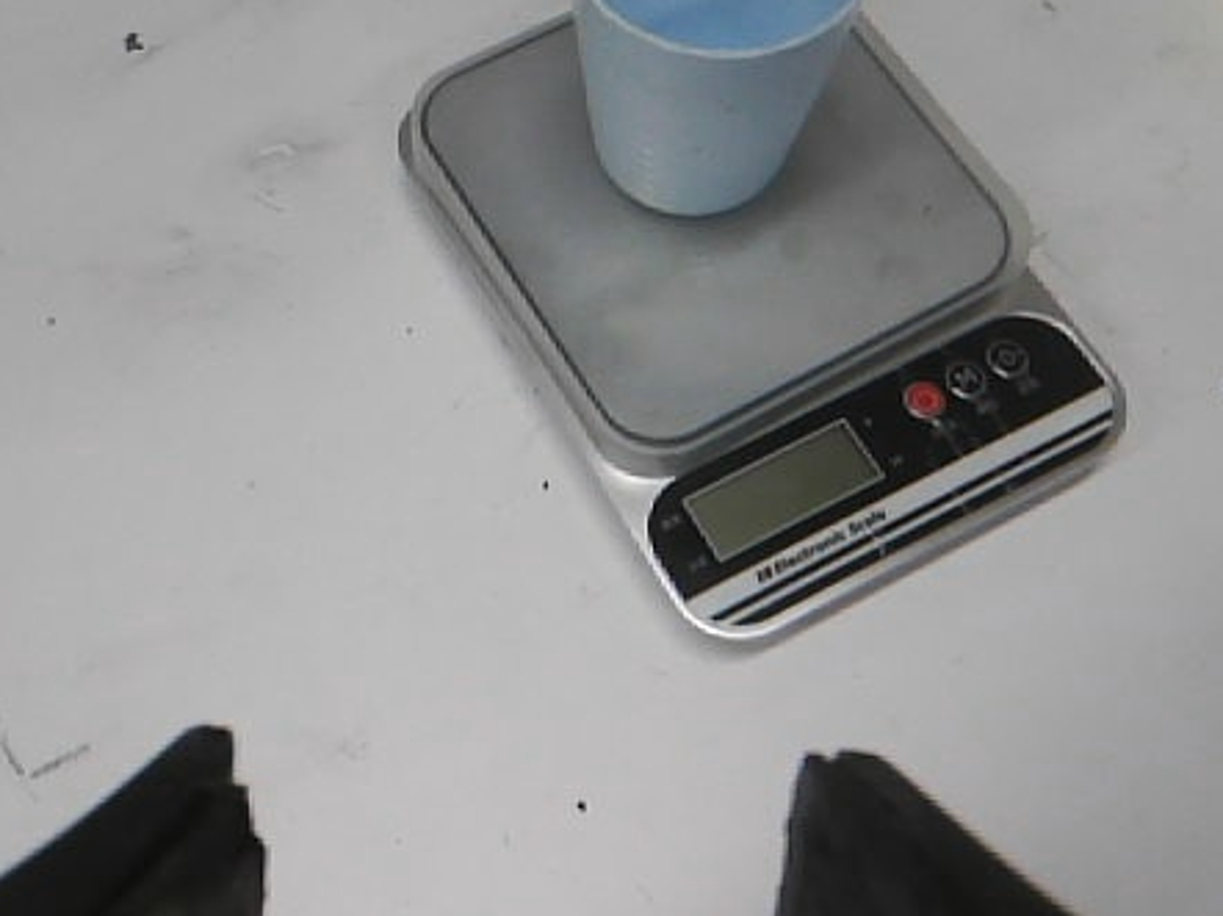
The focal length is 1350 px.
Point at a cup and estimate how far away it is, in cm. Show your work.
Position in the image: (712, 26)
Edges: (582, 69), (831, 69)
Size in pixels = 831 - 582 = 249 px
Actual size ~ 6.2 cm
Depth = focal length * actual size / size in pixels = 1350 * 6.2 / 249 = 33.6 cm
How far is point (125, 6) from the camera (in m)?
0.470
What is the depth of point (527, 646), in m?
0.385
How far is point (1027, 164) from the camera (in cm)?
44.6
